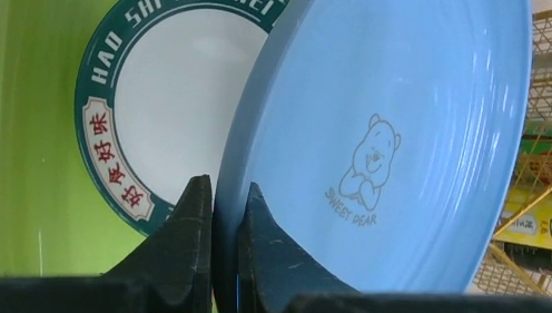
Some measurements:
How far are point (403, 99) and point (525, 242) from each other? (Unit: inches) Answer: Straight line: 8.8 in.
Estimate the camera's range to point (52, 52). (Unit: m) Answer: The camera is 0.297 m from point (52, 52).
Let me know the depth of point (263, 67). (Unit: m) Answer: Maybe 0.118 m.
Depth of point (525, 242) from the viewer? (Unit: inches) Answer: I'd estimate 14.5 in.
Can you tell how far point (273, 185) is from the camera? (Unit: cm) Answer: That's 15.9 cm.
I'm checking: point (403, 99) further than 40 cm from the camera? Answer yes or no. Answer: no
